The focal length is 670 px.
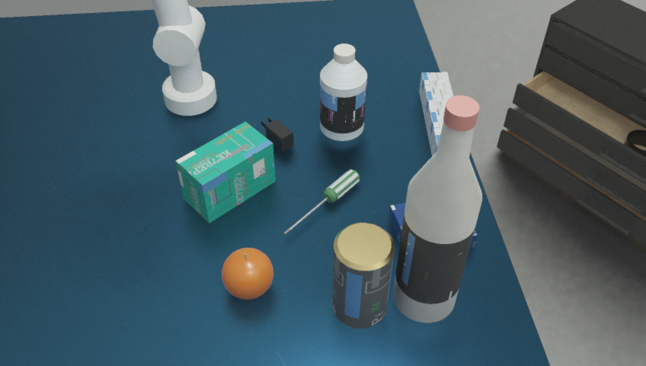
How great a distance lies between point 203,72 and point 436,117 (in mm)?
377

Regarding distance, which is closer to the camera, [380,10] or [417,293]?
[417,293]

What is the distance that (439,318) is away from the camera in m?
0.789

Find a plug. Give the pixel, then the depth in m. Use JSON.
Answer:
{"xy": [279, 135], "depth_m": 0.974}

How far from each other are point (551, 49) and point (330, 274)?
1.347 metres

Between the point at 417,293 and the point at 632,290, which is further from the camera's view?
the point at 632,290

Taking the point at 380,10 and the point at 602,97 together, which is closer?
the point at 380,10

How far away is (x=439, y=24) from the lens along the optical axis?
8.516ft

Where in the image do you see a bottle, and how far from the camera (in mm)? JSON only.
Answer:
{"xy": [343, 95], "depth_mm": 946}

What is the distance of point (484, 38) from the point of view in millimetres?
2529

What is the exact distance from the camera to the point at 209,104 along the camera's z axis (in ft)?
3.437

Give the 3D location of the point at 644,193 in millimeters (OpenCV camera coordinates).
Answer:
(846, 27, 1755)

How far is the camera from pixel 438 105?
100.6 centimetres

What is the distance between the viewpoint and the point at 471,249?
34.14 inches

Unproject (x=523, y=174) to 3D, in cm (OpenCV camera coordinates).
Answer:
(61.2, -2.4, 203.0)

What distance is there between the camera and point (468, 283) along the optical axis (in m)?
0.831

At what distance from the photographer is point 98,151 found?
3.250 feet

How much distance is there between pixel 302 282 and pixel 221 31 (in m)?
0.571

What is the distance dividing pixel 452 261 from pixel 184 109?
518mm

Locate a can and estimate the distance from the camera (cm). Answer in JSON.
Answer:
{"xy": [362, 274], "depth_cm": 70.3}
